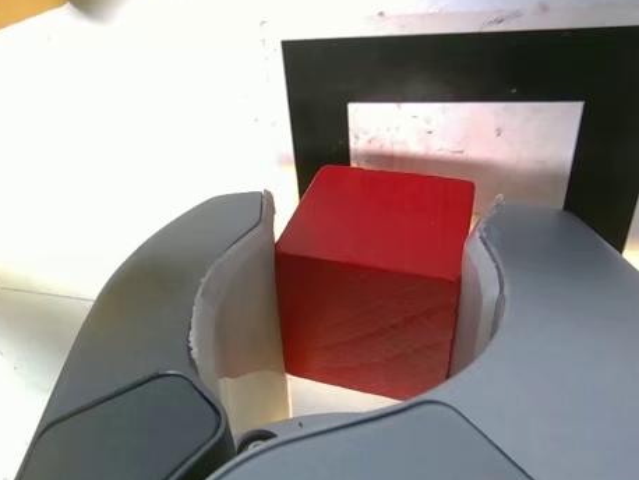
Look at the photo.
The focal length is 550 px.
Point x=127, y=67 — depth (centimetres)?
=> 17.0
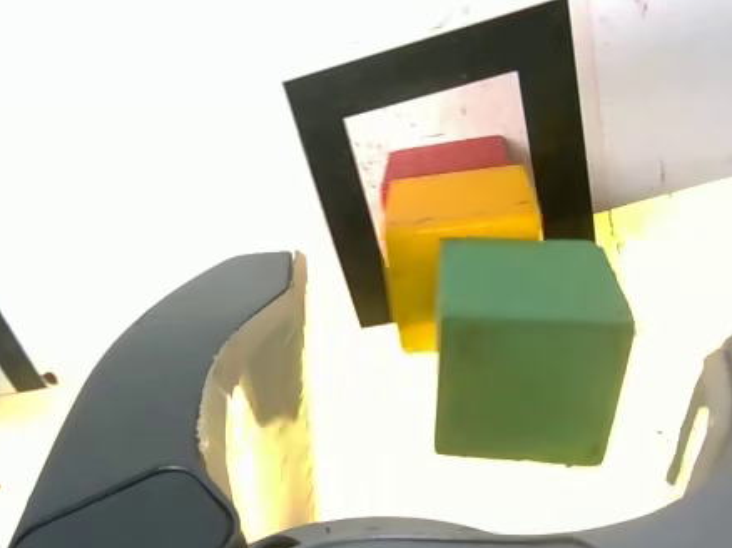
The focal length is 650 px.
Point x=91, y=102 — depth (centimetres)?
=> 24.9
